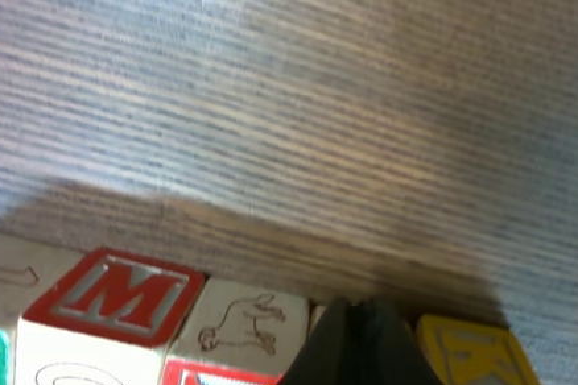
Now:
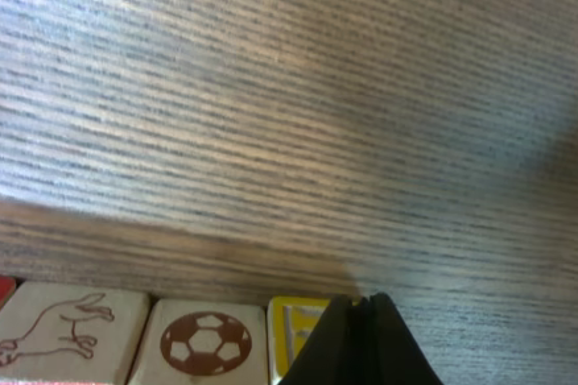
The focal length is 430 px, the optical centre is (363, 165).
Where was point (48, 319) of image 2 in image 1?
[234, 313]
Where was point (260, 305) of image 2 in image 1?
[409, 320]
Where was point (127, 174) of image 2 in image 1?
[305, 188]
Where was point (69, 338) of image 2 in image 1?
[253, 333]
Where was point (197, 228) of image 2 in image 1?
[359, 242]
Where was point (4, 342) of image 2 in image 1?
[205, 329]
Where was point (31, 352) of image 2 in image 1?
[226, 342]
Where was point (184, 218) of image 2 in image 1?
[349, 231]
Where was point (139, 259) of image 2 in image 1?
[305, 266]
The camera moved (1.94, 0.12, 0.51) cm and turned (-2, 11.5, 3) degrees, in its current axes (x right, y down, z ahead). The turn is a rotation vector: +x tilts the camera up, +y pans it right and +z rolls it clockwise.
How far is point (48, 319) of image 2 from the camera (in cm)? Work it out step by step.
Match in image 1: (234, 313)
Lens distortion: small
Corrected for the turn = (234, 313) rotated by (2, -11.5, -3) degrees = (143, 317)
Disparity in x = 143 − 48 = 95 px
Pixels from centre = 143 − 363 = -220 px
Depth = (focal length × move right − pixels from centre × move ahead) ÷ disparity = (430 × 1.94 − (-220) × 0.51) ÷ 95 = (834.2 − (-112.2)) ÷ 95 = 946.4 ÷ 95 = 10.0 cm
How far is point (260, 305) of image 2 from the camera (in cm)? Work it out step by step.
Match in image 1: (409, 320)
Lens distortion: small
Corrected for the turn = (409, 320) rotated by (2, -11.5, -3) degrees = (330, 302)
Disparity in x = 330 − 260 = 70 px
Pixels from centre = 330 − 363 = -33 px
Depth = (focal length × move right − pixels from centre × move ahead) ÷ disparity = (430 × 1.94 − (-33) × 0.51) ÷ 70 = (834.2 − (-16.83)) ÷ 70 = 851.03 ÷ 70 = 12.2 cm
